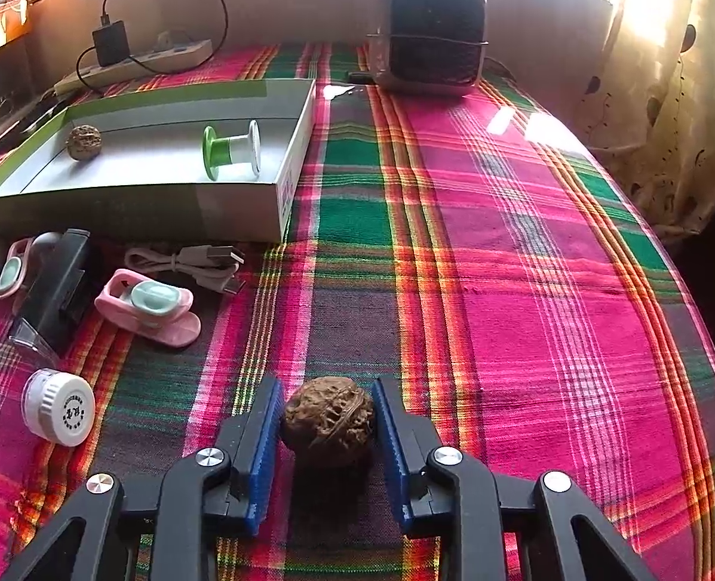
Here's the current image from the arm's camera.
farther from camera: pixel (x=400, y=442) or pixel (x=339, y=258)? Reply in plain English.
As for pixel (x=400, y=442) and pixel (x=339, y=258), the farther away is pixel (x=339, y=258).
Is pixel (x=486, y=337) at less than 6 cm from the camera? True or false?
False.
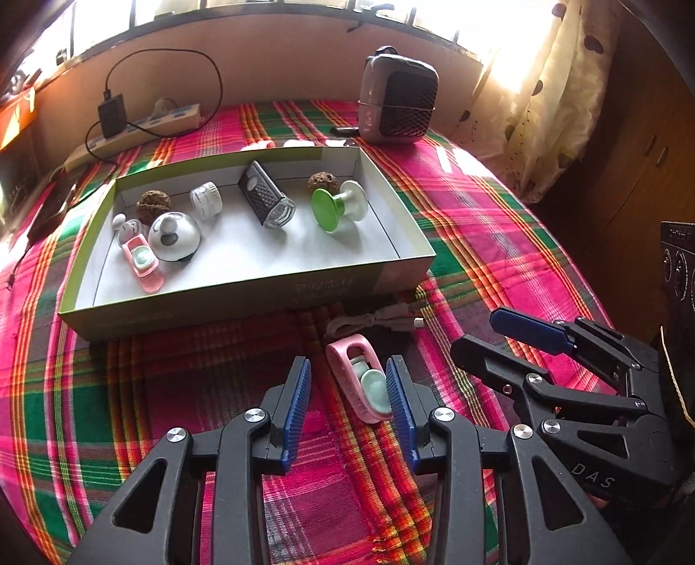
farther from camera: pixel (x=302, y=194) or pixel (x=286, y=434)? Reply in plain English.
As for pixel (x=302, y=194) and pixel (x=286, y=434), the farther away is pixel (x=302, y=194).
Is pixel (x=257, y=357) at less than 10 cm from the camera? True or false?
False.
